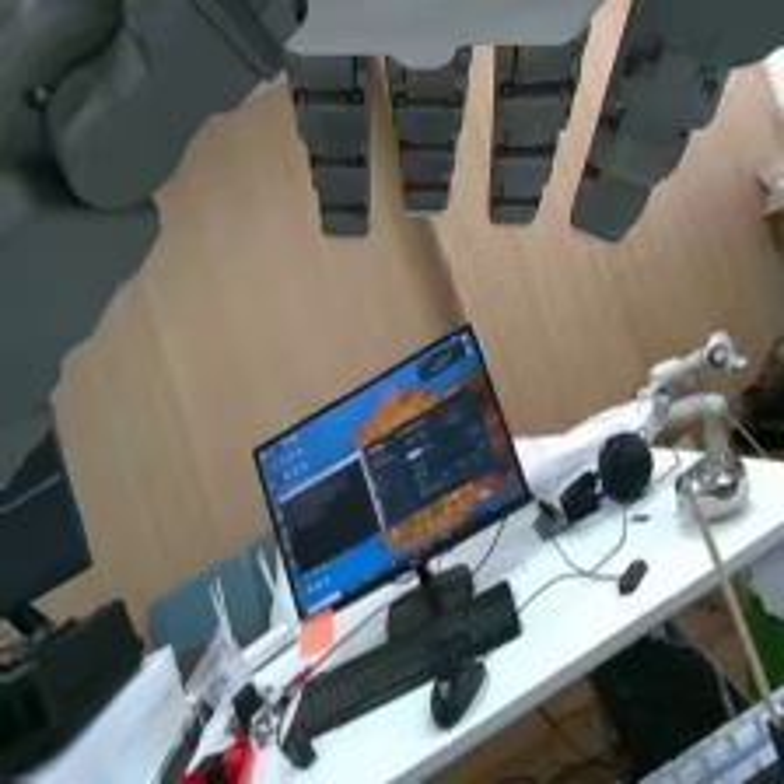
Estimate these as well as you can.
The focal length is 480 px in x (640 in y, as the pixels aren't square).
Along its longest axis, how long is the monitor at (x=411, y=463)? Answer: 53.4 centimeters
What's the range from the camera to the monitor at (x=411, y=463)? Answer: 106.3 centimeters
